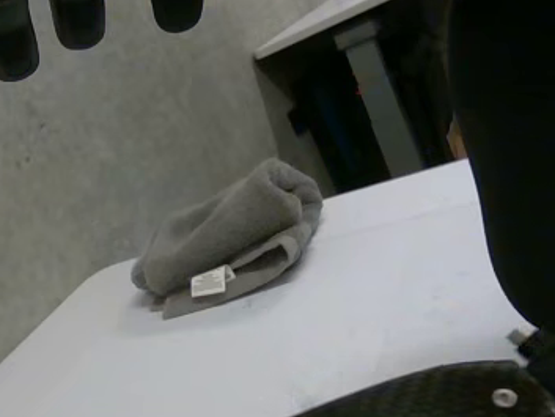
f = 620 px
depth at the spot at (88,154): 1050 millimetres
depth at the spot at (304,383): 457 millimetres
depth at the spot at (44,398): 608 millimetres
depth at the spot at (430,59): 1812 millimetres
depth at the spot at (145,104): 1247 millimetres
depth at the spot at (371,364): 447 millimetres
